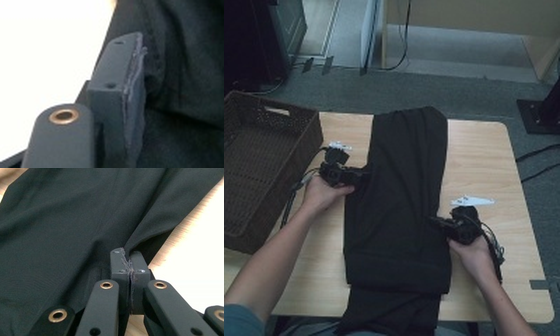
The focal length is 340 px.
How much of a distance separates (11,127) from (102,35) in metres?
0.043

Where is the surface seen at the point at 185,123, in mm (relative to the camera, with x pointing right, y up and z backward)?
(27, -14, -123)

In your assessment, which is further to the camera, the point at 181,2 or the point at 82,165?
the point at 181,2

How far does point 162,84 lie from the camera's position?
0.124 meters

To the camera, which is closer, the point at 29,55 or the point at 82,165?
the point at 82,165

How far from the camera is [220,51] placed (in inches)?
5.24

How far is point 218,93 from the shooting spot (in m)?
0.126

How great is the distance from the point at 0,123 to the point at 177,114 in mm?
60

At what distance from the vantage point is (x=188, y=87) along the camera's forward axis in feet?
0.413

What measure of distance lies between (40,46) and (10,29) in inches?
0.49

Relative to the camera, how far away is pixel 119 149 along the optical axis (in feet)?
0.271

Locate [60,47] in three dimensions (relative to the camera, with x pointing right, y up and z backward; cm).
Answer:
(-1.9, 1.4, -13.2)

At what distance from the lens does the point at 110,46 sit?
0.099m

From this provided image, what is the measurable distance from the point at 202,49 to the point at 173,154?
0.043m

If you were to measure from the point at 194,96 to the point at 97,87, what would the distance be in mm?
57

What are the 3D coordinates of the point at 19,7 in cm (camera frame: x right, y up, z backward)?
(-3.5, 2.9, -13.5)

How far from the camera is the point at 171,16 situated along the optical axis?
13.5cm

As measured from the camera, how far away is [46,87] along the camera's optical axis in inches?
4.99

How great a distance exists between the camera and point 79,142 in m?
0.069

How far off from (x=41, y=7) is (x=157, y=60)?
1.98 inches
